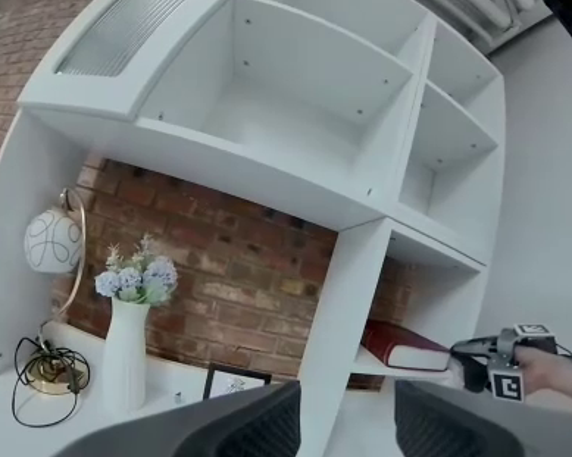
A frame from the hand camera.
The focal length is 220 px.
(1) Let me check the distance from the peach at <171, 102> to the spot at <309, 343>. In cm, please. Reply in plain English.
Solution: I can't tell, because I don't see any peach.
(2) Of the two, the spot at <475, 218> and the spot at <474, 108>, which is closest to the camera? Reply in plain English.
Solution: Looks like the spot at <475, 218>.
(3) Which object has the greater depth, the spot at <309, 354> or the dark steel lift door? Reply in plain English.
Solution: I'd need a view that shows the dark steel lift door, and this one doesn't.
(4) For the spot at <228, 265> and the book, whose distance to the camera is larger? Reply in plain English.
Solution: I'd go with the spot at <228, 265>.
